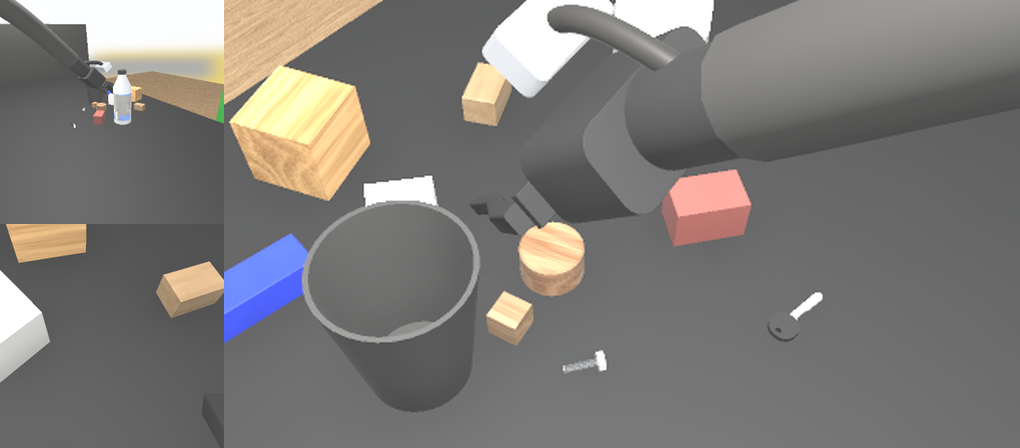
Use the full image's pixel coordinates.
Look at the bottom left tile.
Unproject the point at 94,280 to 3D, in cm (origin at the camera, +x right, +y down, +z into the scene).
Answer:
(-1.5, -4.7, 21.2)

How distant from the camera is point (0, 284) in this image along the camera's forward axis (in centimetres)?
15.1

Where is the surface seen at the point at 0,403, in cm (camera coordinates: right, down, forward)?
(-7.1, 4.3, 16.5)

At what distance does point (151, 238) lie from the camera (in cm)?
23.8

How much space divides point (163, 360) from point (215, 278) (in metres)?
0.072

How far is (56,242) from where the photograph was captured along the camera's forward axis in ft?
0.661

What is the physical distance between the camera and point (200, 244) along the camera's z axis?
0.240 metres

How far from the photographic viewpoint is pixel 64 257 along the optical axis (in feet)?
0.718

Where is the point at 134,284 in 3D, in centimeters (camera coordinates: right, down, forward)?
(1.9, -4.4, 21.4)

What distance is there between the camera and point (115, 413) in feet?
0.559

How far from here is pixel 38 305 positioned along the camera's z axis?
7.73 inches

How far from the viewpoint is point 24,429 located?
0.528 feet

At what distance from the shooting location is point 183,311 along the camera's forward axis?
0.656ft
